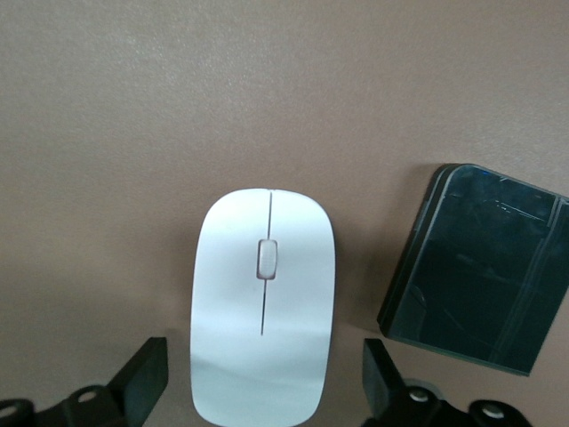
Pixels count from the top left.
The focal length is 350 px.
Suppose the frame gets spun around a half turn. Would the mouse at [264, 307] then be to the right or left of the phone at [480, 268]?
=> Right.
Which horizontal direction in the camera image points from the mouse at [264, 307] toward the phone at [480, 268]: left or right?
=> Right.
